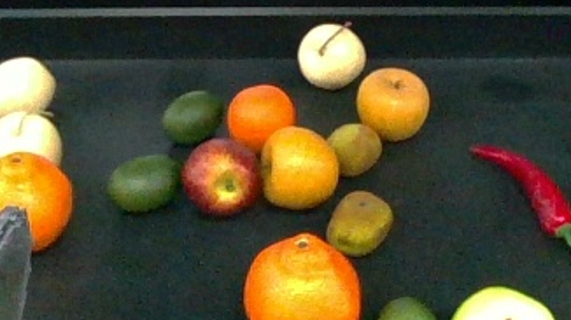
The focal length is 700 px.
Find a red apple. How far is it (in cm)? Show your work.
Position in the image: (219, 173)
Edge pixels: (213, 140), (228, 216)
Size in pixels = sqrt((228 - 213)^2 + (216 - 140)^2) = 77 px
True size: about 7.7 cm
Distance from the camera = focal length * true size / size in pixels = 700 * 7.7 / 77 = 70.0 cm
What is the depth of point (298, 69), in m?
0.963
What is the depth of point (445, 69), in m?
0.966
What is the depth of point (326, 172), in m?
0.705
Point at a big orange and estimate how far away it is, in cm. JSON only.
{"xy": [300, 296], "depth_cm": 54.3}
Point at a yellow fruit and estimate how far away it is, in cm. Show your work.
Position in the image: (300, 166)
Edge pixels: (300, 126), (300, 210)
Size in pixels = 210 - 126 = 84 px
True size: about 8.6 cm
Distance from the camera = focal length * true size / size in pixels = 700 * 8.6 / 84 = 71.7 cm
